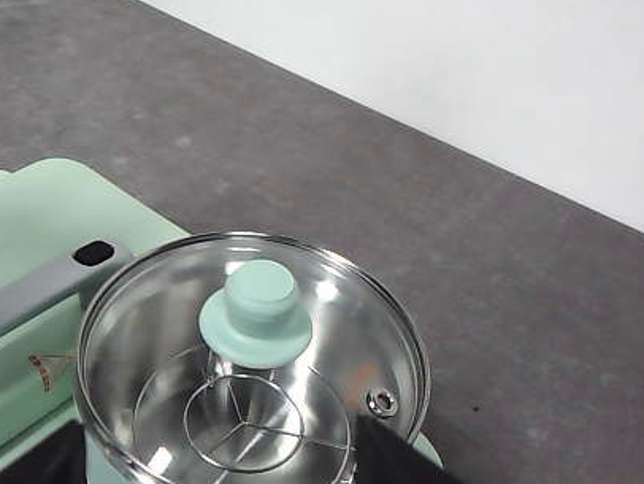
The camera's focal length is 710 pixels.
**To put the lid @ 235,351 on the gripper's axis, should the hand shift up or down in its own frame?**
down

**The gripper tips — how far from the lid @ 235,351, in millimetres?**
174 mm

